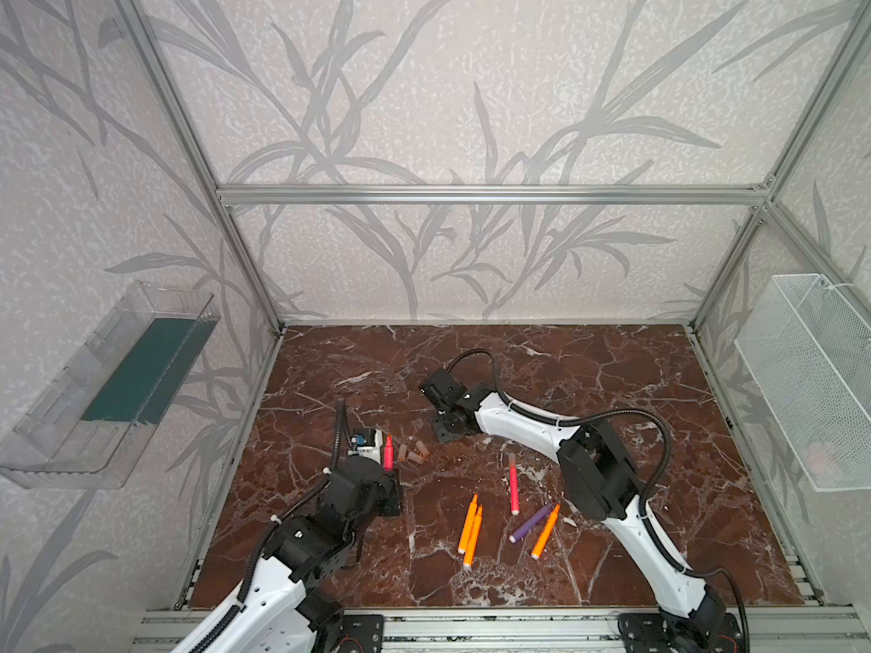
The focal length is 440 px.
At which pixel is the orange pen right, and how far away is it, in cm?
(541, 543), 84.9 cm
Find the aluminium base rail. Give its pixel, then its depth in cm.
(354, 640), 74.5 cm
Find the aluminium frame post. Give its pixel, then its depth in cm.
(172, 94), 80.0 cm
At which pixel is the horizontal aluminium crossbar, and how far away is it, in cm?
(727, 195), 96.8 cm
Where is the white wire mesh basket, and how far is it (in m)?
(867, 428), 0.614 m
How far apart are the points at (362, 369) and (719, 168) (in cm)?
93.6
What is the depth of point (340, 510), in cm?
58.4
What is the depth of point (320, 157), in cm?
92.0
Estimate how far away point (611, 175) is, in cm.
96.3
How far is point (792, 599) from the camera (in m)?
0.800
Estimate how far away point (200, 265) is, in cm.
94.6
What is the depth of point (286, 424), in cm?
103.4
